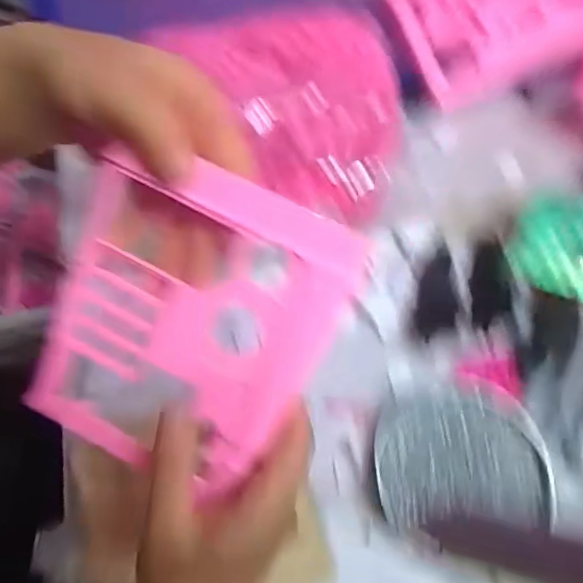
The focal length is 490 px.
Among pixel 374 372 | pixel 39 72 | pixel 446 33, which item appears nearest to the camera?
pixel 39 72

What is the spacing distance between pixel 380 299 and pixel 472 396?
0.11 m

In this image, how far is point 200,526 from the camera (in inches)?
8.84

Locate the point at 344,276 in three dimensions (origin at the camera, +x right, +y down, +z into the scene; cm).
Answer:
(2.0, -0.5, 22.3)

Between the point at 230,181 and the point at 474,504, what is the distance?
12.72 inches

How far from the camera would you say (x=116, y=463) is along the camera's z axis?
0.39 m

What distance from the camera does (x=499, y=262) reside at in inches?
19.43

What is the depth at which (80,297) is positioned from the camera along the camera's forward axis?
0.792 ft

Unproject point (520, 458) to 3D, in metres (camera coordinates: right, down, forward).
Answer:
(0.175, 0.135, 0.420)

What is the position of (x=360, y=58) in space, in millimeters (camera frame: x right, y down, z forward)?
(51, -191, 450)

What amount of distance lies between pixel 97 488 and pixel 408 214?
0.38m

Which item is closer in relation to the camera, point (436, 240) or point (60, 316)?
point (60, 316)

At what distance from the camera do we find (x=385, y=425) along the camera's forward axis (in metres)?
0.43

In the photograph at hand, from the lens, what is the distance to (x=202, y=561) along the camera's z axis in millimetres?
216

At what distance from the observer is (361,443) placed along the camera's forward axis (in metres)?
0.43

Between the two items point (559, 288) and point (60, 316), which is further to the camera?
point (559, 288)

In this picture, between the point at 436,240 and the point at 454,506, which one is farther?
the point at 436,240

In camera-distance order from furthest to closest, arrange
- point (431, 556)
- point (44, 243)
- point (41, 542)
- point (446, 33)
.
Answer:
point (44, 243), point (446, 33), point (431, 556), point (41, 542)

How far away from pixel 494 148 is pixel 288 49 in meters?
0.25

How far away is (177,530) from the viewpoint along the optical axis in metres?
0.22

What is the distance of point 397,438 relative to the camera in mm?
422

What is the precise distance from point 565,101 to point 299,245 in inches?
17.06

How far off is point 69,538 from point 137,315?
0.742ft
